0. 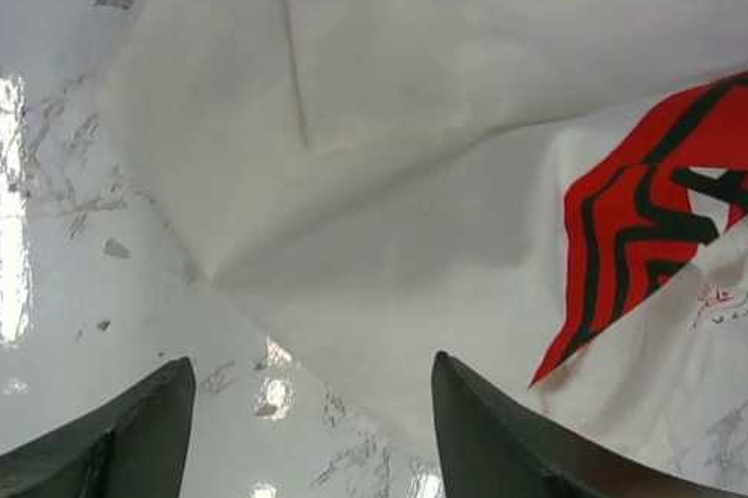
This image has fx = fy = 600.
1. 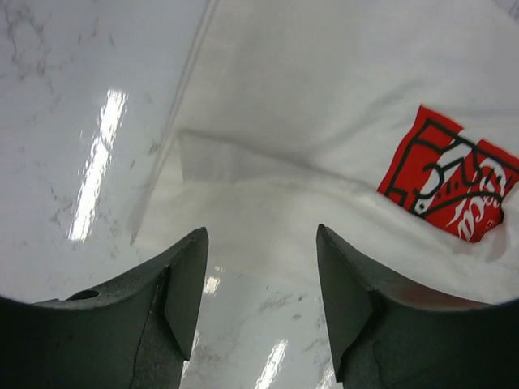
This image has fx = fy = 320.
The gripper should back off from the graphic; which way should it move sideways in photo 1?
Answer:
left
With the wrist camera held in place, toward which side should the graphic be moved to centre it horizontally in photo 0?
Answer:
left
